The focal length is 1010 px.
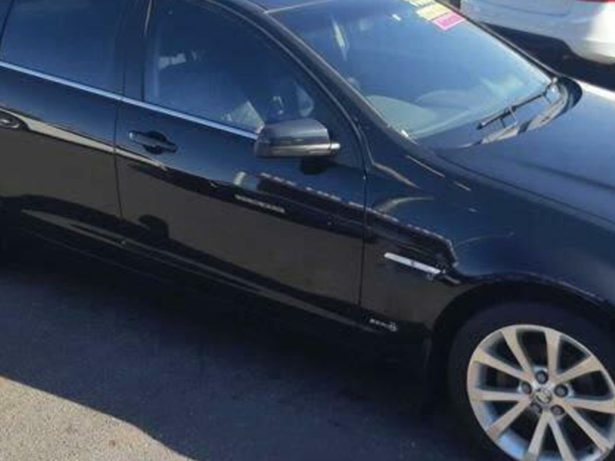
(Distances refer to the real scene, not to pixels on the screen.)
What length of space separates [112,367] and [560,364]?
180 centimetres

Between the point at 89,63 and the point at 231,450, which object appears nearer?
the point at 231,450

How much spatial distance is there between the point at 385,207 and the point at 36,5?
2085mm

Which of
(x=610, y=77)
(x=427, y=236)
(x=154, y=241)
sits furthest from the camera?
(x=610, y=77)

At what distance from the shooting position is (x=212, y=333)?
4.33m

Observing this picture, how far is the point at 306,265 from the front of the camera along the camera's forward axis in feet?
12.1

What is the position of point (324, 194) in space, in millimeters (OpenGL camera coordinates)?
(60, 127, -3552)

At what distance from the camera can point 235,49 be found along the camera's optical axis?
3913 mm

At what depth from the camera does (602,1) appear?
8.26m

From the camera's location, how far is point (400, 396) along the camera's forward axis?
12.7 ft

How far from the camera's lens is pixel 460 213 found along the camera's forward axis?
3.33 metres

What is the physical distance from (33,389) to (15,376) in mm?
138

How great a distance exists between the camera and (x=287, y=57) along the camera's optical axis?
12.3 feet

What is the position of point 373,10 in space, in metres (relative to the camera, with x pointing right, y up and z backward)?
(0.28, 0.94, -4.24)

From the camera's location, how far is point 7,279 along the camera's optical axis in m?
4.83

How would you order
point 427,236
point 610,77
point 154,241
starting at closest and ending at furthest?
point 427,236 < point 154,241 < point 610,77

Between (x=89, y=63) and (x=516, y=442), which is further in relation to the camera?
(x=89, y=63)

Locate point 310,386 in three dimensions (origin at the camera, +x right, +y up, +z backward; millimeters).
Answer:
(14, -603, -3938)

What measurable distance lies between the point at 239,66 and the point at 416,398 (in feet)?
4.76

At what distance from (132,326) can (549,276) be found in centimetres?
200

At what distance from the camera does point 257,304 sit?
3892 mm

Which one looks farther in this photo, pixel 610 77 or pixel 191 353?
pixel 610 77

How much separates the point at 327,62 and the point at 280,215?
61 cm
